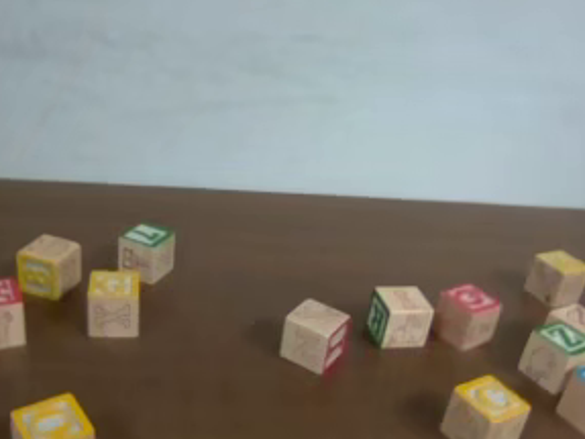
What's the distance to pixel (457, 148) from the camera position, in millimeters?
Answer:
666 millimeters
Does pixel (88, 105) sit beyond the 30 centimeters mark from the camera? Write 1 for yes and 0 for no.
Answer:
1
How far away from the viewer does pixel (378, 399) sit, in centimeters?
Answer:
39.3 centimeters
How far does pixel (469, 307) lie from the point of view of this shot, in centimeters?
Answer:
44.5 centimeters
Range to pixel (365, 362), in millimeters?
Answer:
425 millimeters
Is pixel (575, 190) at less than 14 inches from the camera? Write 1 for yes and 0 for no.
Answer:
0
